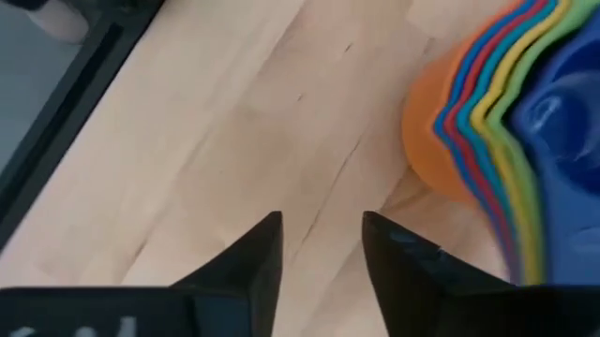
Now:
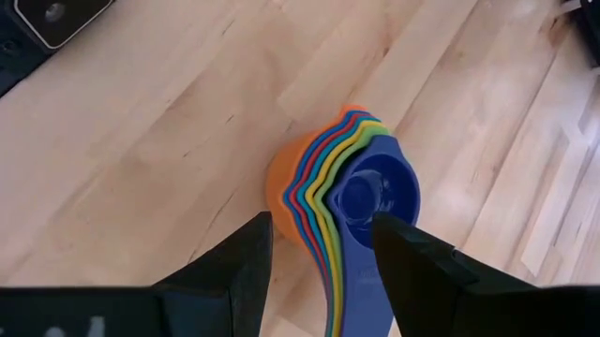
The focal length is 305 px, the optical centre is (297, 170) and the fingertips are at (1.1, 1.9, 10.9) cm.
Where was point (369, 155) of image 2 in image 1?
[587, 42]
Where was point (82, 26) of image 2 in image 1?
out of view
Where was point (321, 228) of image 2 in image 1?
[499, 166]
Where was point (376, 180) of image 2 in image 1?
[595, 91]
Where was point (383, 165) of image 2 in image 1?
out of view
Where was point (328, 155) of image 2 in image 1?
[506, 54]
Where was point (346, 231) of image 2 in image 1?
[549, 166]
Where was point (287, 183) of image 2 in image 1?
[437, 108]
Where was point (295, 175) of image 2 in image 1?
[450, 94]
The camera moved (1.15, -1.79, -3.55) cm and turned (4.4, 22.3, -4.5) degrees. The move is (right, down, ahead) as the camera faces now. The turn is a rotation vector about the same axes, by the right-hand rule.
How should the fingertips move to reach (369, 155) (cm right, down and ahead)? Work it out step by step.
Same point in image 1: (587, 42)
Lens distortion: small
Corrected for the turn = (587, 42) rotated by (-4.4, -22.3, 4.5) degrees = (418, 107)
Disparity in x = 418 − 369 = 49 px
Pixels from centre = 418 − 297 = 121 px
Depth = (focal length × move right − pixels from centre × move ahead) / disparity = (305 × 1.15 − 121 × (-3.55)) / 49 = (350.75 − (-429.55)) / 49 = 780.3 / 49 = 15.9 cm
Right of the camera = (x − centre x) × depth / focal length = (369 − 297) × 15.9 / 305 = 3.8 cm
Down from the camera = (y − centre y) × depth / focal length = (155 − 170) × 15.9 / 305 = -0.8 cm
Offset = (right, down, depth) − fingertips = (3.8, -0.8, 15.9) − (1.1, 1.9, 10.9) = (2.7, -2.7, 5.0) cm
Would the fingertips close on that exact spot? no
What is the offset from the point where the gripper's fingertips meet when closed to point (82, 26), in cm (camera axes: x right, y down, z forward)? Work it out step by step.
Same point in image 1: out of view, so can't triangulate
Depth by eye ≈ 14.7 cm
Right of the camera ≈ -10.5 cm
Down from the camera ≈ -7.0 cm
Offset = (right, down, depth) − fingertips = (-10.5, -7.0, 14.7) − (1.1, 1.9, 10.9) = (-11.6, -8.9, 3.8) cm
Would the fingertips close on that exact spot? no
